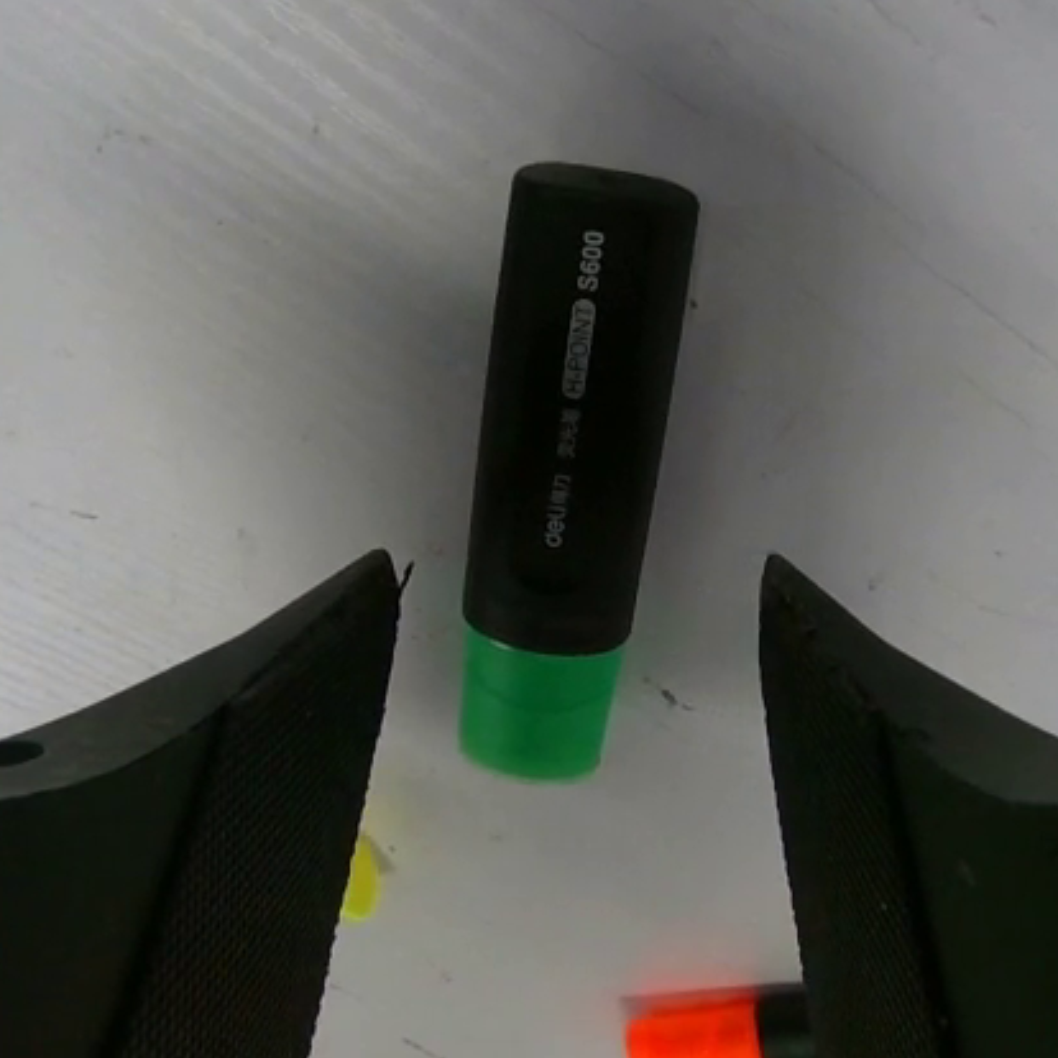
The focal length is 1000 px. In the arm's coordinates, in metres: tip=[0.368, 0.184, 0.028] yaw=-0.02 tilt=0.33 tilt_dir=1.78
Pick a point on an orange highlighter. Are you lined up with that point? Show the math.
Orange highlighter: pixel (755, 1023)
Going straight down, the gripper lands at: (574, 571)
Offset right in the image ≈ 0.039 m
Offset up in the image ≈ -0.141 m
Image right, in the arm's axes = (cos(yaw), sin(yaw)) = (cos(-0.02), sin(-0.02)) = (1.000, -0.020)
Image up, in the arm's axes = (-sin(yaw), cos(yaw)) = (0.020, 1.000)
Move = offset right * image right + offset up * image up = 0.039 * (1.000, -0.020) + (-0.141) * (0.020, 1.000) = (0.036, -0.142) m
New position = tip + move = (0.368, 0.184) + (0.036, -0.142) = (0.404, 0.042) m
Distance to move = sqrt(0.036^2 + (-0.142)^2) = 0.146 m
Lined up (within 0.02 m)? 0.146 >= 0.02, so no
